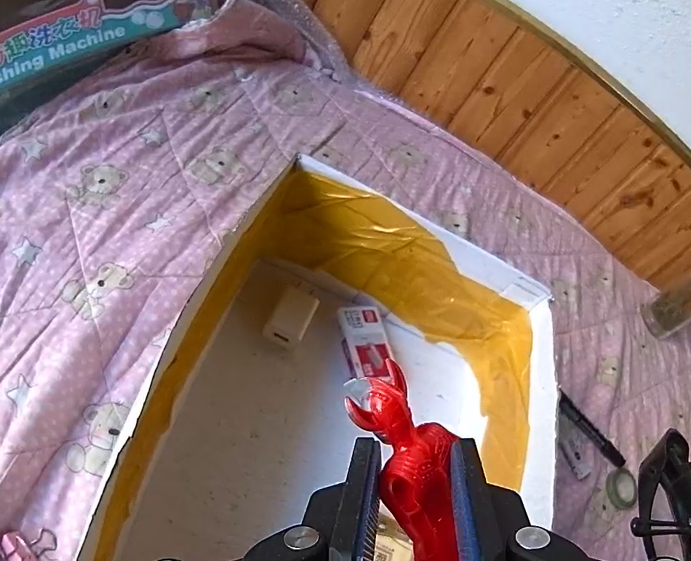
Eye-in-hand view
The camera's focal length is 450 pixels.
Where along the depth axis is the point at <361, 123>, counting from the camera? Roughly 0.586 m from the viewpoint.
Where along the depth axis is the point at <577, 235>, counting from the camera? Roughly 0.648 m from the viewpoint.
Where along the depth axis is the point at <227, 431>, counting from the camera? Roughly 0.295 m from the viewpoint.
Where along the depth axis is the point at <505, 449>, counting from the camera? Roughly 0.285 m from the viewpoint.
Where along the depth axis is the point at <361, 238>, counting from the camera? Roughly 0.342 m from the viewpoint.
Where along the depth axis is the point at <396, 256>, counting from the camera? Roughly 0.345 m from the viewpoint.
